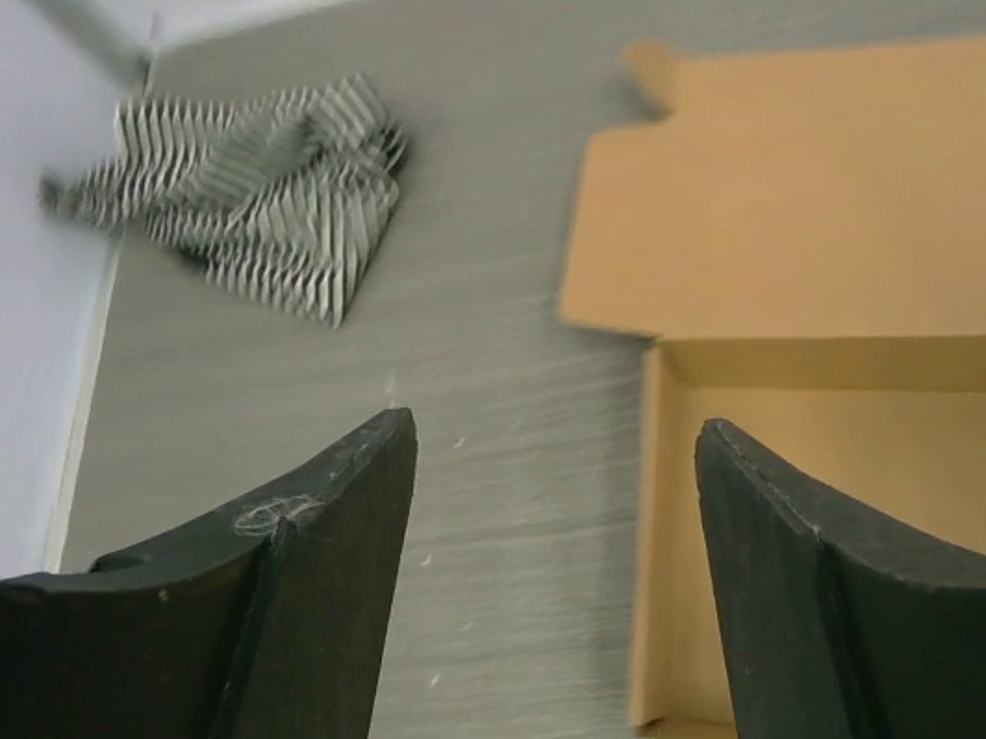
- the box at (877,252) L/R of the gripper: right
- the box at (877,252) offset from the jaw tips along pointing direction (cm): 20.2
- the thin cardboard lid at (948,187) horizontal side vs hand: right
- forward reach from the fingertips to the thin cardboard lid at (948,187) (cm): 24.2
